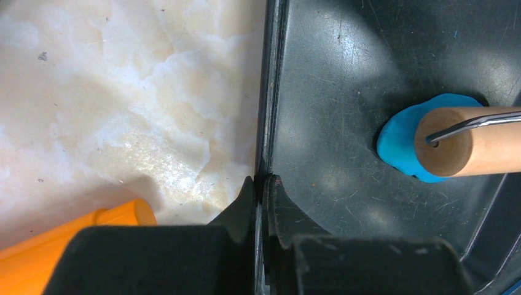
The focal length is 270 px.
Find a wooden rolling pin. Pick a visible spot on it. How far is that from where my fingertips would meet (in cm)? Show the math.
Where the fingertips would meet: at (264, 182), depth: about 14.9 cm
Wooden rolling pin: at (480, 150), depth: about 13.0 cm
Forward = object depth - fingertip depth = 13.0 - 14.9 = -1.9 cm
Right of the fingertips: about 10.7 cm
Down from the fingertips: about -1.8 cm
Straight-line distance = sqrt(forward^2 + right^2 + down^2) = sqrt((-1.9)^2 + 10.7^2 + (-1.8)^2) = 11.0 cm
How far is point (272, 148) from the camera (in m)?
0.155
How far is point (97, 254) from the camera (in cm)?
3.1
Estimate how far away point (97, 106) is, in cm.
13.1
